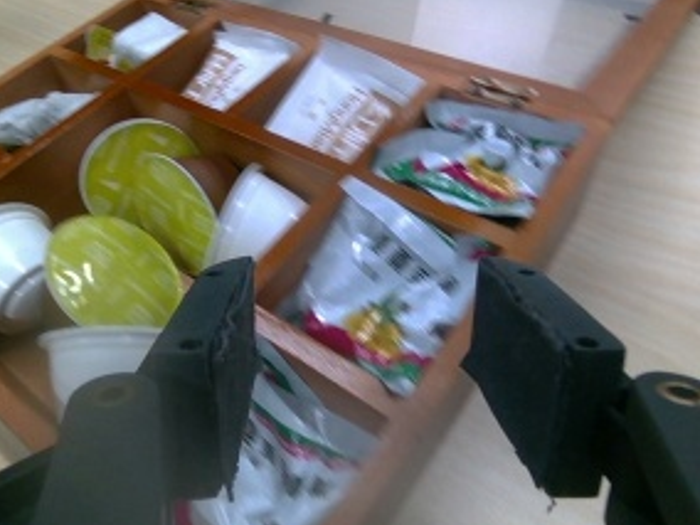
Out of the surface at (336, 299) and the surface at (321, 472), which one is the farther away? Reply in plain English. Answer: The surface at (336, 299) lies farther out.
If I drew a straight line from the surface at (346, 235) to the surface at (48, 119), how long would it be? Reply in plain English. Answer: The distance is about 6.1 inches.
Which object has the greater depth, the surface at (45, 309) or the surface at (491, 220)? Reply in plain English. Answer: The surface at (45, 309) is further away.
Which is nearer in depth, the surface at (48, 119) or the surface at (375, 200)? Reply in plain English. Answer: The nearer one is the surface at (375, 200).
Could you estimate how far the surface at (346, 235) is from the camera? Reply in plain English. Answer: Approximately 7.3 inches.
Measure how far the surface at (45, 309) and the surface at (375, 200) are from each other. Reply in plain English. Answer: Just about 5.5 inches.
